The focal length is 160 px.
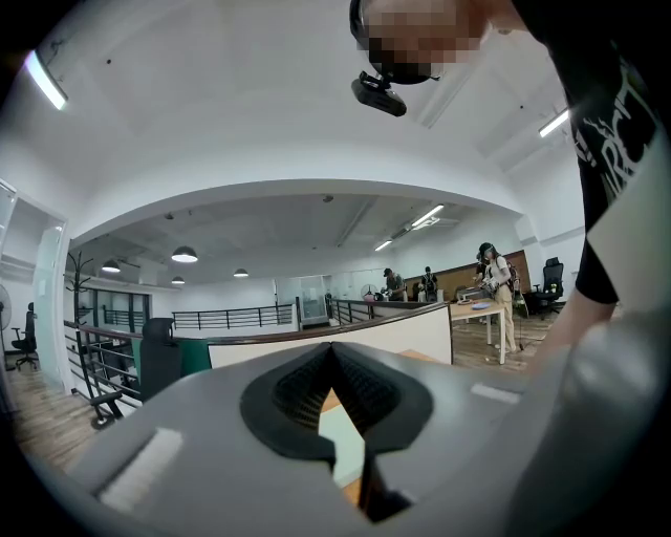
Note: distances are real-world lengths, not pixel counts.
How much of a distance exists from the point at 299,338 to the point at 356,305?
263.0cm

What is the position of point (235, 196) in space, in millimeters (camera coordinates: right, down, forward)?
(-844, -596, 1152)

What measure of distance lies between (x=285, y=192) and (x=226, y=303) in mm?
5459

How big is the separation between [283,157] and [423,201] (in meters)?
3.956

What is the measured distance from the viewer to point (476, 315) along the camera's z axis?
4.621 ft

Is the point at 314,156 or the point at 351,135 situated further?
the point at 351,135

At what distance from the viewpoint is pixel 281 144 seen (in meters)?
1.181

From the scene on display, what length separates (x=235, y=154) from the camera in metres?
1.073

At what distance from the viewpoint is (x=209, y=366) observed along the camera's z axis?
0.785m

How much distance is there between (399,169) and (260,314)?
5854mm

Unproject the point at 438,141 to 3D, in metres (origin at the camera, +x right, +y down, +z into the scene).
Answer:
(1.550, -1.878, 1.734)

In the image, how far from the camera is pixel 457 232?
419.6cm

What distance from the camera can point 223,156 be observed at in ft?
3.433

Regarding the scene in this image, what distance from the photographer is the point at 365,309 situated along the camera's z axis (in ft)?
9.811

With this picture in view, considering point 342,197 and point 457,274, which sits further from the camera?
point 457,274

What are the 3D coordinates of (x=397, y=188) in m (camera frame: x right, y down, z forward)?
(0.624, -0.778, 1.413)

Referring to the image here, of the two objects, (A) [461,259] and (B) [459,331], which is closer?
(B) [459,331]

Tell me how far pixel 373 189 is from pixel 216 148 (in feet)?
5.064

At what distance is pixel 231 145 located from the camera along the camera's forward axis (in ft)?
3.549

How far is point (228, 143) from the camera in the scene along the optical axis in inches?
42.49

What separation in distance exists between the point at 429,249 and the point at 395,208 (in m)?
2.068

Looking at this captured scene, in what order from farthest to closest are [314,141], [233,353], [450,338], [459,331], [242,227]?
[242,227] > [459,331] > [314,141] > [450,338] > [233,353]

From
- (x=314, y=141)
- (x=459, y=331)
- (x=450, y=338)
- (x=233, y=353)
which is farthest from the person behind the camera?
(x=459, y=331)
